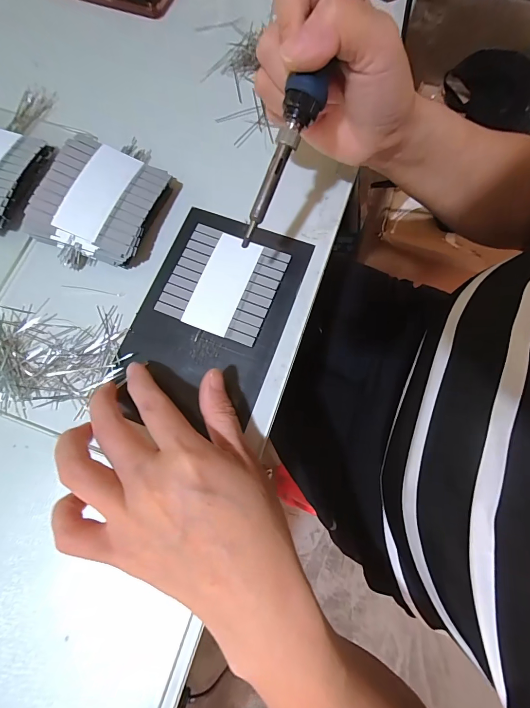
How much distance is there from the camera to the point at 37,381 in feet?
0.792

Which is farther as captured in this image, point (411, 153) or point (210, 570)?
point (411, 153)

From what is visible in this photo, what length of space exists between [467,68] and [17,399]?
738 millimetres

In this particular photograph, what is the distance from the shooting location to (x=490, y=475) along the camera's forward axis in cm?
18.9

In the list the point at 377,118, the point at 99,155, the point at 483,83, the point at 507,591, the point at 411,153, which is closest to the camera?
the point at 507,591

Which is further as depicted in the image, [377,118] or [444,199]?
[444,199]

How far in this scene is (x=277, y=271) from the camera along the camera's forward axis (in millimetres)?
260

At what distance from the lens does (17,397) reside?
23.8 centimetres

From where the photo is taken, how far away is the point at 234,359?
0.808 feet

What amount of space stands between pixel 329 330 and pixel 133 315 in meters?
0.280

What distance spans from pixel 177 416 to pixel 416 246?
494mm

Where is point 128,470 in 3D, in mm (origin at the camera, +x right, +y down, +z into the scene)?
(-69, 59, 174)

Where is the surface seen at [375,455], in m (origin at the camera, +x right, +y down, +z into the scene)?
(0.137, 0.125, 0.425)

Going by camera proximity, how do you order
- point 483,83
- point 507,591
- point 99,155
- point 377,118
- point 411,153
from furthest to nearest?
point 483,83, point 99,155, point 411,153, point 377,118, point 507,591

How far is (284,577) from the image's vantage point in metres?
0.169

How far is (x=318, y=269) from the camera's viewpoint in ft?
0.869

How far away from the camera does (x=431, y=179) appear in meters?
0.264

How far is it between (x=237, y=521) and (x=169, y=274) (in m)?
0.181

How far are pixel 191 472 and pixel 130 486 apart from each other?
3.2 centimetres

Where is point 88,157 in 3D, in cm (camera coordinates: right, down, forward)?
(-13.5, -15.0, 26.2)

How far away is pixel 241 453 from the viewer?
19.5 cm

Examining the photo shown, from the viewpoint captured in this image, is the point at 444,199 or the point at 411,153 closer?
the point at 411,153

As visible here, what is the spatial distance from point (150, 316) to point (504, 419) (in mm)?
239
